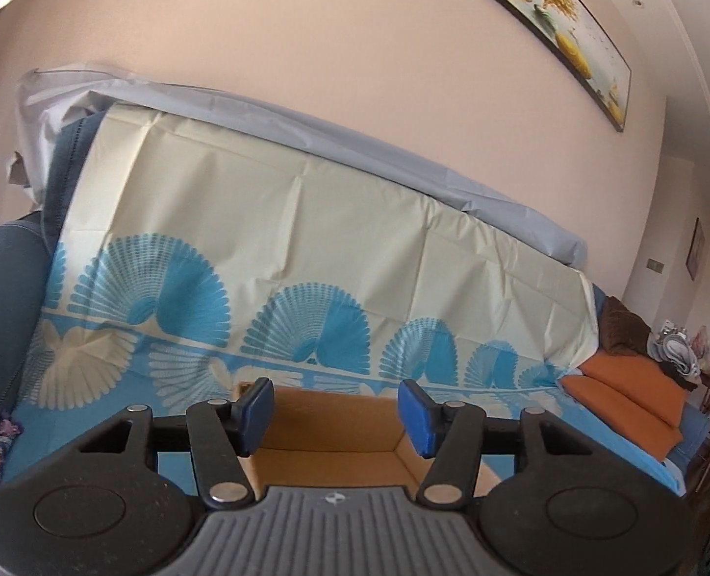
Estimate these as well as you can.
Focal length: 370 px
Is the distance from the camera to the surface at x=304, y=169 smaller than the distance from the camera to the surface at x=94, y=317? No.
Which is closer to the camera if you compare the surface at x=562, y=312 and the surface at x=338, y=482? The surface at x=338, y=482.
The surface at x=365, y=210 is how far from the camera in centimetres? 73.6 cm.
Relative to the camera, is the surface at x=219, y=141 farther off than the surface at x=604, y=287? No.
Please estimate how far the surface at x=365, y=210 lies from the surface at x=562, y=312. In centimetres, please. 86.6 cm.
